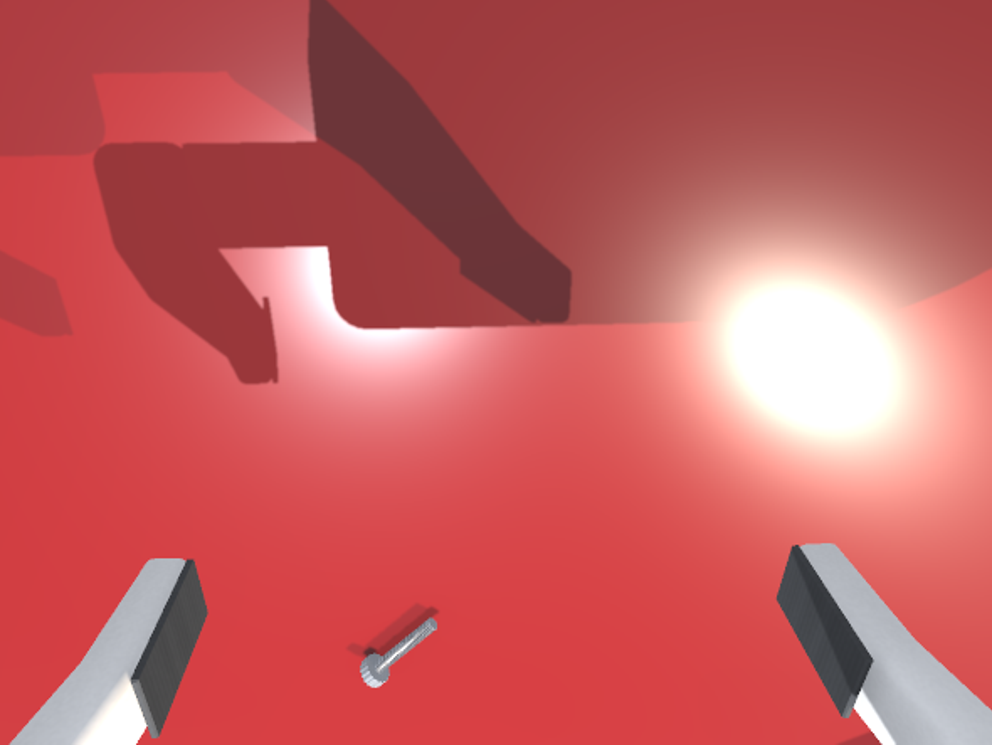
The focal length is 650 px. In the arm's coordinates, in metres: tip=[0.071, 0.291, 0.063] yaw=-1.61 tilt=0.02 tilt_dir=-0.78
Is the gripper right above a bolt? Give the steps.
Bolt: pixel (379, 663)
Going straight down, the gripper lands at: (478, 410)
Offset right in the image ≈ -0.032 m
Offset up in the image ≈ -0.092 m
Image right, in the arm's axes = (cos(yaw), sin(yaw)) = (cos(-1.61), sin(-1.61)) = (-0.039, -0.999)
Image up, in the arm's axes = (-sin(yaw), cos(yaw)) = (0.999, -0.039)
Move = offset right × image right + offset up × image up = -0.032 × (-0.039, -0.999) + (-0.092) × (0.999, -0.039) = (-0.091, 0.036) m
Target = tip + move = (0.071, 0.291) + (-0.091, 0.036) = (-0.020, 0.327) m
Length of the move = √((-0.091)² + 0.036²) = 0.098 m
Lined up (within 0.02 m)? 0.098 ≥ 0.02, so no
